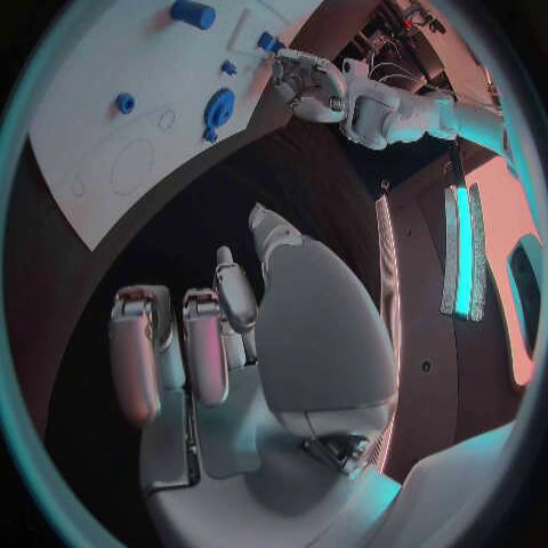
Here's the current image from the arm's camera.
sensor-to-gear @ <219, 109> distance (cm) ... 17.9
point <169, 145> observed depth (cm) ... 16.1
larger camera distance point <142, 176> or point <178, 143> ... point <178, 143>
